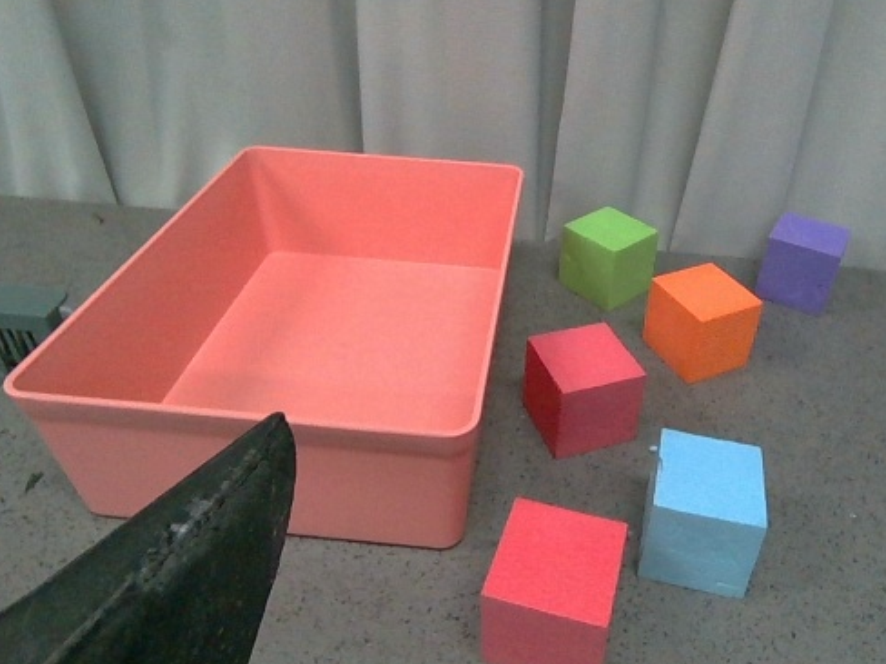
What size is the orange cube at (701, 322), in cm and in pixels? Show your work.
Actual size: about 9.9 cm
Endpoints: (692, 382), (711, 264)
Apparent size = sqrt((711 - 692)^2 + (382 - 264)^2) = 120 px
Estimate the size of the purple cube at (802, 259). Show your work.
Actual size: about 8.2 cm
Endpoints: (788, 305), (815, 220)
Apparent size = sqrt((815 - 788)^2 + (305 - 220)^2) = 89 px
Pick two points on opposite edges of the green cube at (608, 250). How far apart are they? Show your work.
Actual size: about 8.3 cm
Endpoints: (585, 298), (627, 215)
Apparent size = sqrt((627 - 585)^2 + (298 - 215)^2) = 93 px
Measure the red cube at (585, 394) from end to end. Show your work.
Actual size: about 8.2 cm
Endpoints: (572, 329), (596, 448)
Apparent size = sqrt((596 - 572)^2 + (448 - 329)^2) = 121 px
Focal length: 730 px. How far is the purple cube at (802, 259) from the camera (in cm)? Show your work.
Depth = focal length * actual size / apparent size = 730 * 8.2 / 89 = 67.3 cm
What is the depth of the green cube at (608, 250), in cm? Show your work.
Depth = focal length * actual size / apparent size = 730 * 8.3 / 93 = 65.2 cm
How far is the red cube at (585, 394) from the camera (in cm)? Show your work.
Depth = focal length * actual size / apparent size = 730 * 8.2 / 121 = 49.5 cm
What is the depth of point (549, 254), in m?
0.73
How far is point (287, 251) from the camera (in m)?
0.69
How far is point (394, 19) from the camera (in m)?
0.64
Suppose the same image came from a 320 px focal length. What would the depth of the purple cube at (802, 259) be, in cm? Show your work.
Depth = focal length * actual size / apparent size = 320 * 8.2 / 89 = 29.5 cm
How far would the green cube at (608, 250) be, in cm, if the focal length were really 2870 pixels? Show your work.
Depth = focal length * actual size / apparent size = 2870 * 8.3 / 93 = 256.1 cm
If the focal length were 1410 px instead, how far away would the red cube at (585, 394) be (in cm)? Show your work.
Depth = focal length * actual size / apparent size = 1410 * 8.2 / 121 = 95.6 cm
